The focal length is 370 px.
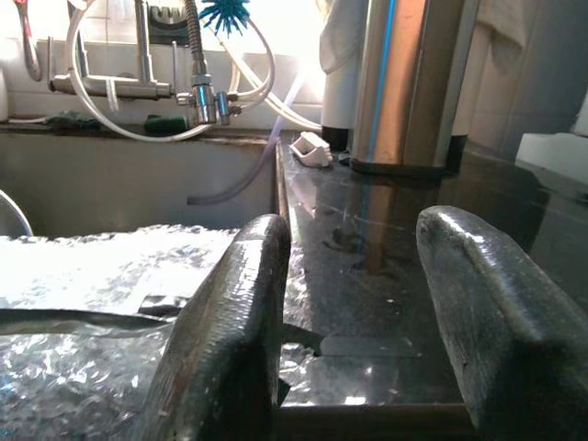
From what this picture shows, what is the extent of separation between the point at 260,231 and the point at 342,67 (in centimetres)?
42.9

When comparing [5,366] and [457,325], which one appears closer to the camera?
[457,325]

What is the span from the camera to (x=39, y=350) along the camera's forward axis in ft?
0.44

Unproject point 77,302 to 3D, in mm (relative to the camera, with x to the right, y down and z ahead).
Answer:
(-88, 36, 150)

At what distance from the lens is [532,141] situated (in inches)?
21.38

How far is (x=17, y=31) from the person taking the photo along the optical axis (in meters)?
0.56

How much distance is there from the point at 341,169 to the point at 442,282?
1.143 feet

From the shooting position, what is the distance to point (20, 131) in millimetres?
553

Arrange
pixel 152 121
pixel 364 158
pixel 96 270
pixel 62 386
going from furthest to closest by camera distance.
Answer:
pixel 152 121
pixel 364 158
pixel 96 270
pixel 62 386

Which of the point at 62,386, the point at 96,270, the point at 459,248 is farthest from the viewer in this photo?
the point at 96,270

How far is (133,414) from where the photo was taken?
0.419ft

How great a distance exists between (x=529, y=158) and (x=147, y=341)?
0.59 m

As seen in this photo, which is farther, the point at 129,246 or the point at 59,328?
the point at 129,246

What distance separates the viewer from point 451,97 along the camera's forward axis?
15.58 inches

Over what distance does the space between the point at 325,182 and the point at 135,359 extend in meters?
0.28

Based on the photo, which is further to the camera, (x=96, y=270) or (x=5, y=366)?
(x=96, y=270)

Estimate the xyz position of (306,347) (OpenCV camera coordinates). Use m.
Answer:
(0.006, 0.055, 0.154)

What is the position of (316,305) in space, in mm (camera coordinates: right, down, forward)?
(12, 45, 184)

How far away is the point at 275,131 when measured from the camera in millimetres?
561

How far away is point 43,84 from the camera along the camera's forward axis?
1.933 ft

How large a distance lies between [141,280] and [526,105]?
0.70 m

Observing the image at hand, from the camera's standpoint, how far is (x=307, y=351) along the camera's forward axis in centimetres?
15.2

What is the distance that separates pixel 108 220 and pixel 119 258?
1.566 feet
